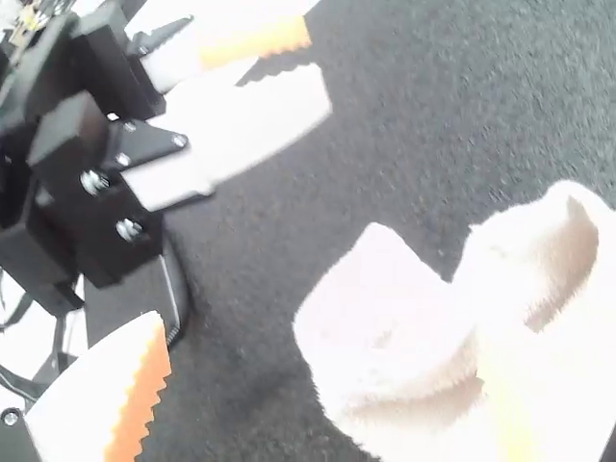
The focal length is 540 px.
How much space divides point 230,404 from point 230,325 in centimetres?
4.9

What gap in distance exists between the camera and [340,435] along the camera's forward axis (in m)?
0.235

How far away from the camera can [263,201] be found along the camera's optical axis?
0.332 meters

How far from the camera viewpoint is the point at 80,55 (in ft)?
0.529

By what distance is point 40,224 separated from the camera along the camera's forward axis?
137 millimetres

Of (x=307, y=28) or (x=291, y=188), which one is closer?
(x=291, y=188)

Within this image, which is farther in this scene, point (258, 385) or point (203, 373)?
point (203, 373)

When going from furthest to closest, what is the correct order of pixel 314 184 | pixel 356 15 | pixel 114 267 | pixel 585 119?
pixel 356 15 → pixel 314 184 → pixel 585 119 → pixel 114 267

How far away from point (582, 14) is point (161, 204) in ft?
0.733

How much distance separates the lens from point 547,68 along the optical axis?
0.736 ft

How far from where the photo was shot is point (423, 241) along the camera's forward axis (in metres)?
0.243

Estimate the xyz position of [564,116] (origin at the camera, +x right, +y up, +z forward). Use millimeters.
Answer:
(114, 56, 211)

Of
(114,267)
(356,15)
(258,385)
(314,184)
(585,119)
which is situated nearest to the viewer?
(114,267)

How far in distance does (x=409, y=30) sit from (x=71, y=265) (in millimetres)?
242

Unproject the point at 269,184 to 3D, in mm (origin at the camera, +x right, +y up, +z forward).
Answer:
(-28, 35, 333)

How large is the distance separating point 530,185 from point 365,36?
16.7cm

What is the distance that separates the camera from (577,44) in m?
0.215

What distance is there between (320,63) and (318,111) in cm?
22.1

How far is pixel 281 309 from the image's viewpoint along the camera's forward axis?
289 mm

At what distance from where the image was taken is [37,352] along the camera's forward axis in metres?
0.524

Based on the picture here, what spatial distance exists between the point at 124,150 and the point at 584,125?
0.612 feet

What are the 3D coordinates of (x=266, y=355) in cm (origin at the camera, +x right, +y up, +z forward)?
(-2.7, -6.2, 28.4)
